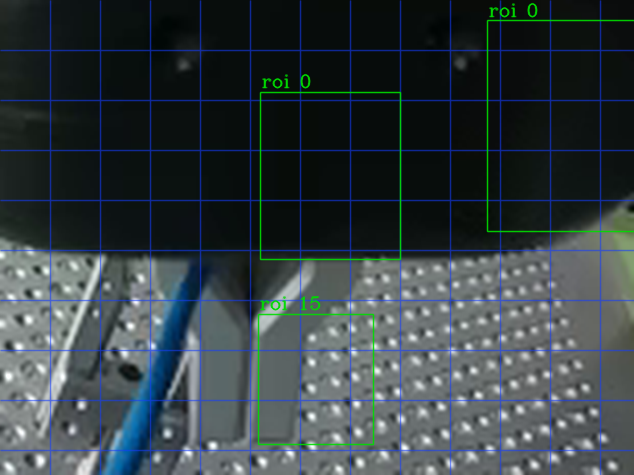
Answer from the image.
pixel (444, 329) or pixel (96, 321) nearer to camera pixel (96, 321)
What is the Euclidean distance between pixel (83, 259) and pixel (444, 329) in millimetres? 182
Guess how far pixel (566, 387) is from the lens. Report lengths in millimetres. 606
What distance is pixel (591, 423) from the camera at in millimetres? 586
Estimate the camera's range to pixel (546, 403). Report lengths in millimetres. 585
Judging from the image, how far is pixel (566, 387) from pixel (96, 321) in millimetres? 393
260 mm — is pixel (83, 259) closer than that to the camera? no
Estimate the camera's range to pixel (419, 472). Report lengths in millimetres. 494
